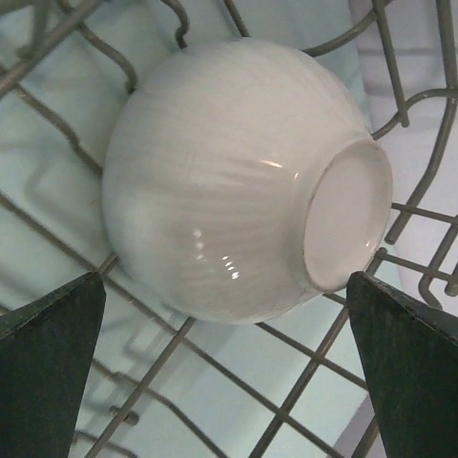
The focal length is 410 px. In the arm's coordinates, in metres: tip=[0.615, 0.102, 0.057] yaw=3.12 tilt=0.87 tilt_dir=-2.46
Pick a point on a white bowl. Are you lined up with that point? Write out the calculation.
White bowl: pixel (247, 176)
Where the gripper would land if it went straight down: (222, 278)
Error right in the image ~ -0.005 m, after correcting for the viewing angle (in raw pixels, the point is right of the landing spot)
Error up in the image ~ 0.042 m
Image right, in the arm's axes = (cos(yaw), sin(yaw)) = (cos(3.12), sin(3.12)) = (-1.000, 0.022)
Image up, in the arm's axes = (-sin(yaw), cos(yaw)) = (-0.022, -1.000)
Move = error right * image right + error up * image up = -0.005 * (-1.000, 0.022) + 0.042 * (-0.022, -1.000) = (0.004, -0.042) m
Target = tip + move = (0.615, 0.102) + (0.004, -0.042) = (0.619, 0.060) m
Distance to move = sqrt(0.004**2 + (-0.042)**2) = 0.042 m
Lined up (within 0.02 m)? 0.042 >= 0.02, so no
